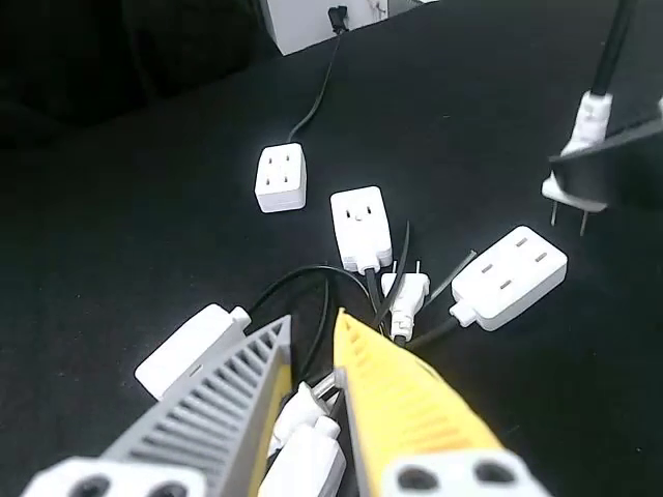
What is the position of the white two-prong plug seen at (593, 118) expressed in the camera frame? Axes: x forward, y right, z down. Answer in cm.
(16.4, 9.4, -4.3)
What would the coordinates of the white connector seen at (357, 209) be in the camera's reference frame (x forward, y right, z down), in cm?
(26.4, 2.1, -1.8)
